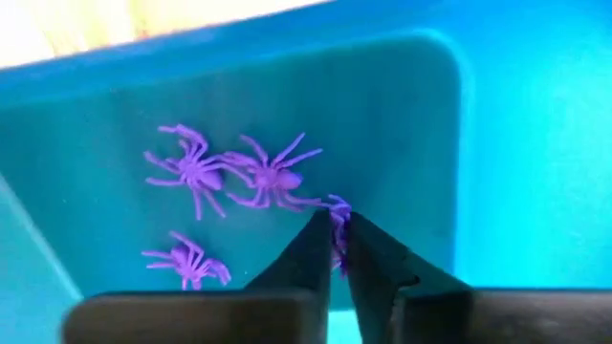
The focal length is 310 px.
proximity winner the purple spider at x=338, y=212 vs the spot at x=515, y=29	spot at x=515, y=29
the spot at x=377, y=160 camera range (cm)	10
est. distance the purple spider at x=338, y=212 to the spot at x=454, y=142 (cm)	4
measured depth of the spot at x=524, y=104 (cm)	9
